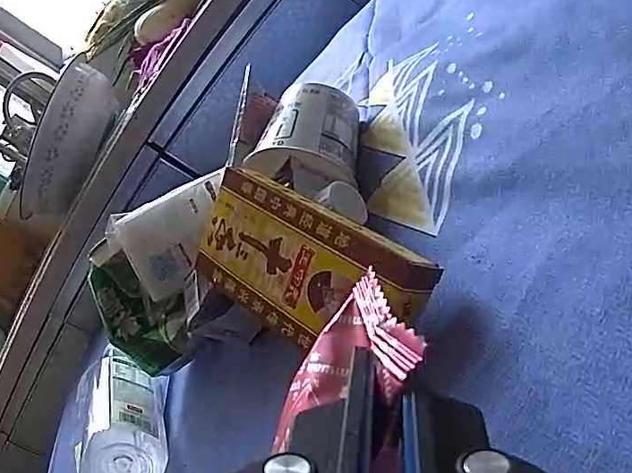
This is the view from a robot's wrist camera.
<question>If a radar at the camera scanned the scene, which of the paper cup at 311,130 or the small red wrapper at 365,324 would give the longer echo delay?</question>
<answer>The paper cup</answer>
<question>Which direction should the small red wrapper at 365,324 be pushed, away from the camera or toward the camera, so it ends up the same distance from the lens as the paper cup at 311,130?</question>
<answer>Away from the camera</answer>
